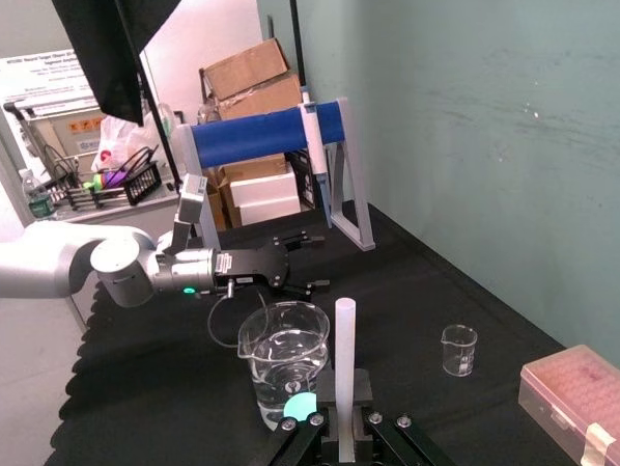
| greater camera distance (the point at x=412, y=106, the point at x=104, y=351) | The point at x=412, y=106. |
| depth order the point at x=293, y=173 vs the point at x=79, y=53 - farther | The point at x=293, y=173. |
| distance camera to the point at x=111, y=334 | 63.7 centimetres. |
